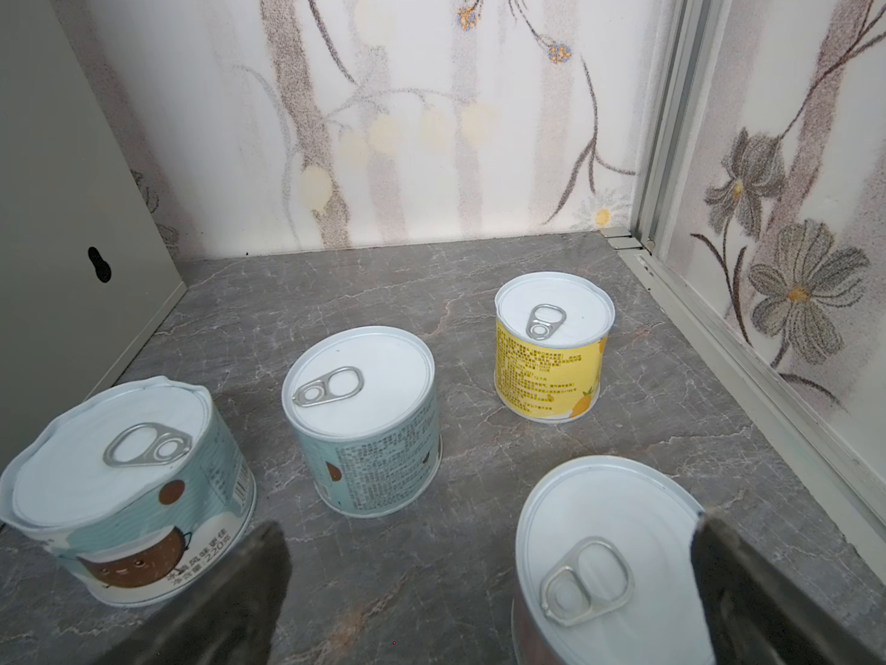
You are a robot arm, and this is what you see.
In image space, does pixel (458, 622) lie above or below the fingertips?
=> below
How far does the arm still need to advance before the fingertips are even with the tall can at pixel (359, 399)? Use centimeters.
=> around 10.0 centimeters
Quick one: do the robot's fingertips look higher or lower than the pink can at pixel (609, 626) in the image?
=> higher
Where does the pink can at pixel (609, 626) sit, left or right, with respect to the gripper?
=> right
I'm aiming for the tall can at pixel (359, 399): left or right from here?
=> left
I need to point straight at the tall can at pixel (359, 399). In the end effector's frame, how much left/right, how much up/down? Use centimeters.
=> 6.1 centimeters to the left, 3.9 centimeters down
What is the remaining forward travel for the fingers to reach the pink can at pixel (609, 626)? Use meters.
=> around 0.011 meters
